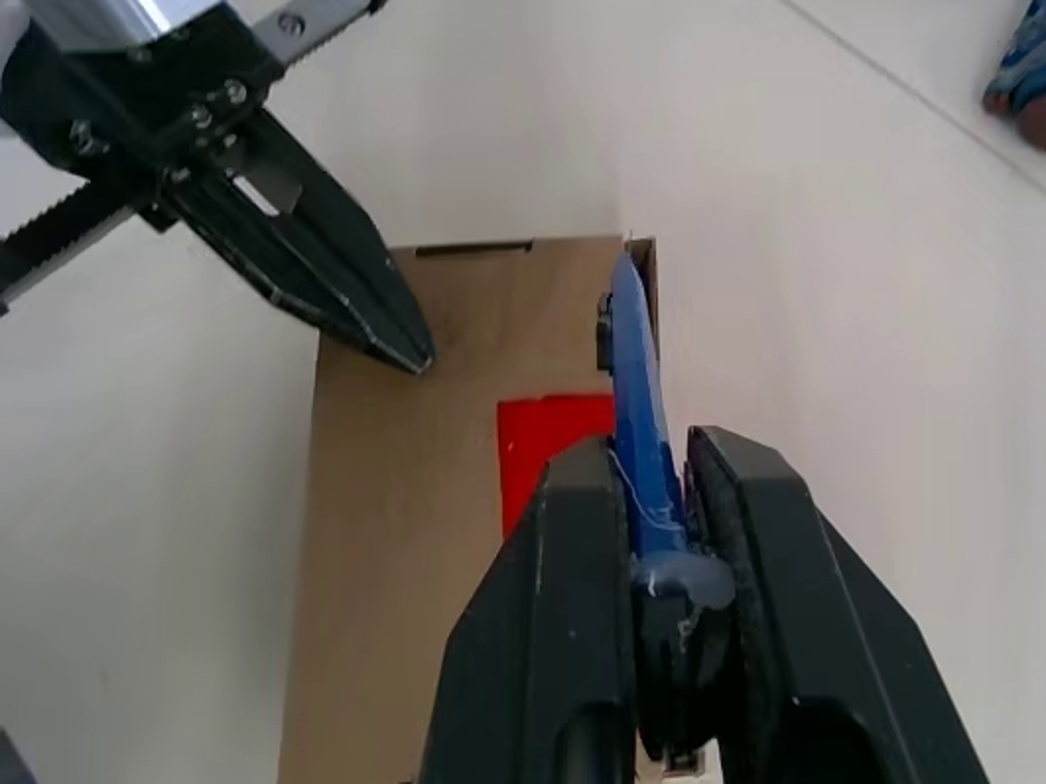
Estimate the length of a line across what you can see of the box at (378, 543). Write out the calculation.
True size ≈ 14.5 cm
Edge pixels: (281, 739), (529, 242)
Size in pixels = sqrt((529 - 281)^2 + (739 - 242)^2) = 555 px
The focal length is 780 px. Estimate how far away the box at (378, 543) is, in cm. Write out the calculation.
Distance = focal length * true size / size in pixels = 780 * 14.5 / 555 = 20.4 cm
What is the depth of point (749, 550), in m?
0.070
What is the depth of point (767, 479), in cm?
7.9
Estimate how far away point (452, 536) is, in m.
0.200
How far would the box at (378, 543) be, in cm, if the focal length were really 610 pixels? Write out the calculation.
Distance = focal length * true size / size in pixels = 610 * 14.5 / 555 = 15.9 cm
